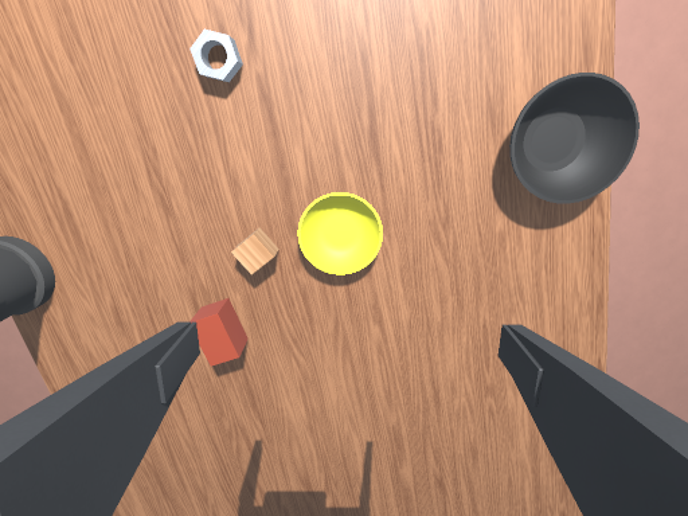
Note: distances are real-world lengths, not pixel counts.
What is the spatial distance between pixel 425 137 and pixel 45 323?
495mm

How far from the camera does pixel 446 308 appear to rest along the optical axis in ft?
1.511

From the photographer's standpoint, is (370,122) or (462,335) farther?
(462,335)

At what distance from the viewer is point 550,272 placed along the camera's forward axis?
0.446m

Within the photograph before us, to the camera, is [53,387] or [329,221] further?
[53,387]

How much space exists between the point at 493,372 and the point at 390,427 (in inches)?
6.04

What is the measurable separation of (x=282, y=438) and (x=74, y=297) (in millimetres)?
314

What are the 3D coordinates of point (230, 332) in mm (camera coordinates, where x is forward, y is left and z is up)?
(433, 127, -83)

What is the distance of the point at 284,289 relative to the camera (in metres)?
0.454

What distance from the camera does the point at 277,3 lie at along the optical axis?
1.194ft

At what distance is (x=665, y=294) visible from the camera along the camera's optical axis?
1412 mm

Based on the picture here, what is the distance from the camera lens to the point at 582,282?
450mm

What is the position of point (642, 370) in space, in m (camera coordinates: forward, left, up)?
(1.512, -1.166, -0.438)

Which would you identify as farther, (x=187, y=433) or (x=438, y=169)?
(x=187, y=433)

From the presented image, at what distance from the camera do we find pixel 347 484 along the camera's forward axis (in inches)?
21.49

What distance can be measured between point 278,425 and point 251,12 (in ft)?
1.568

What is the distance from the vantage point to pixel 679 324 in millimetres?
1449

